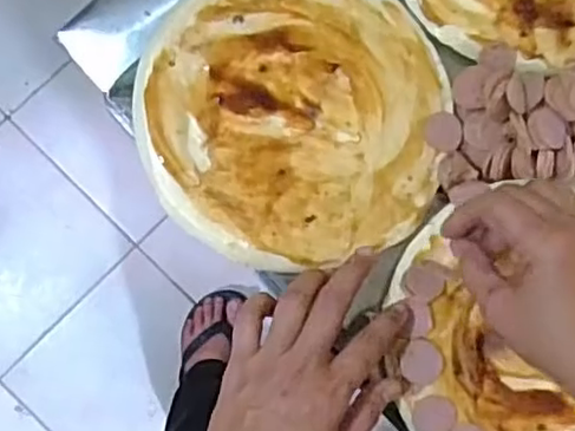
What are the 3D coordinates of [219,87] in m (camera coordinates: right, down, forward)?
(-0.044, -0.082, 0.491)

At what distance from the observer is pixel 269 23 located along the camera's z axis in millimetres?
497

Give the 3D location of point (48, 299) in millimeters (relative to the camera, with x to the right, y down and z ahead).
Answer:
(-404, 142, 1303)

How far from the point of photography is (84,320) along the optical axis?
51.25 inches

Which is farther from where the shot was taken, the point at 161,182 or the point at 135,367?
the point at 135,367

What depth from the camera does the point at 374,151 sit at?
503 mm

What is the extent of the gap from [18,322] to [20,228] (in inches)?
6.27

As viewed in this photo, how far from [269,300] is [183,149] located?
0.365 ft

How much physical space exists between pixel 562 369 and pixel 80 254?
104.1cm

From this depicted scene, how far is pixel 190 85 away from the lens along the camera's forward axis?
486 millimetres

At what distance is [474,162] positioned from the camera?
0.51 meters

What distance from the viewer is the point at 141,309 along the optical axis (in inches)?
51.26

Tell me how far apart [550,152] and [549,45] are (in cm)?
7.5

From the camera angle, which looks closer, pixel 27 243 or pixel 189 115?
pixel 189 115

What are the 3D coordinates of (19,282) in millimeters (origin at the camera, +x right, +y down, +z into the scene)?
(-454, 114, 1302)

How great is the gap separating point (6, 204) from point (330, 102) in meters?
0.95

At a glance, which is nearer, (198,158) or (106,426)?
(198,158)

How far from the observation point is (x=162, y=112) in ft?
1.58

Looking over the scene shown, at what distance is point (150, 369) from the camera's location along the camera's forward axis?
1290 millimetres

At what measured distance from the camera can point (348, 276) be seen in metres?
0.45

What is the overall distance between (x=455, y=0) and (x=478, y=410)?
0.891ft
